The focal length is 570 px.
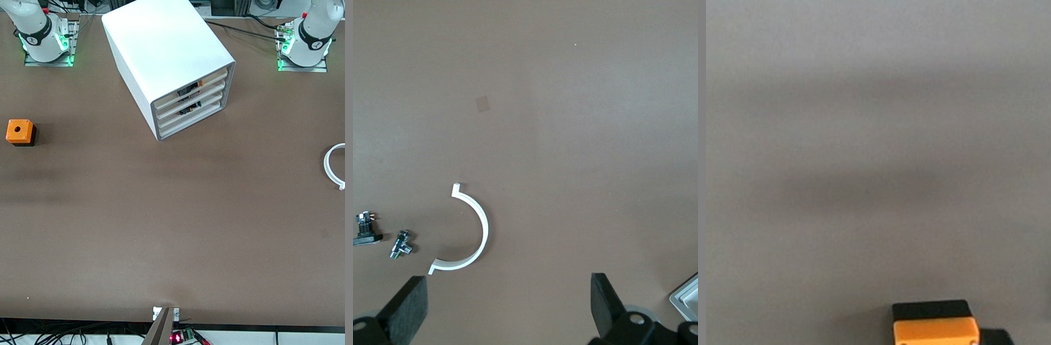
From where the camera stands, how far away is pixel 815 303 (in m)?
0.536

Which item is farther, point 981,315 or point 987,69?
point 981,315

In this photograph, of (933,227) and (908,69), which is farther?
(933,227)

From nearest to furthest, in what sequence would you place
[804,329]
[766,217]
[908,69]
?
[908,69] → [766,217] → [804,329]

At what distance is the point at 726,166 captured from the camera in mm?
496

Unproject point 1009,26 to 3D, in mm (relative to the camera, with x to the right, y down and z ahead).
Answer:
(110, -122, 470)

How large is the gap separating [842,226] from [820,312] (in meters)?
0.089

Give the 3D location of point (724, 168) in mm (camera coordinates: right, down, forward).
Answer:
(-137, -4, 496)

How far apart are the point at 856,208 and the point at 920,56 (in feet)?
0.482

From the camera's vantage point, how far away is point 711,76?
47.3 centimetres

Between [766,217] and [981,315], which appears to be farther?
[981,315]

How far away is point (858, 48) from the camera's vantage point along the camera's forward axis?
470 millimetres

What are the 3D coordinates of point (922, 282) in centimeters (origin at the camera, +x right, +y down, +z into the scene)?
(4.0, 10.2, 53.3)

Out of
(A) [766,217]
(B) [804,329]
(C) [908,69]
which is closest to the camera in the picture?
(C) [908,69]

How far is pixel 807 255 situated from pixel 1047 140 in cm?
23.9

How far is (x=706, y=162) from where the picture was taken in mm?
494

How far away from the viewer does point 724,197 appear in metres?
0.503

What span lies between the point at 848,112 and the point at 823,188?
0.072m

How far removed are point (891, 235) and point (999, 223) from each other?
98mm

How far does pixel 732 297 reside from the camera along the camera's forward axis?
531 mm

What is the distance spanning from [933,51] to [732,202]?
22.2 centimetres

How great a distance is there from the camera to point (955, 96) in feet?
1.591

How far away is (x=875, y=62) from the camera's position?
0.474m
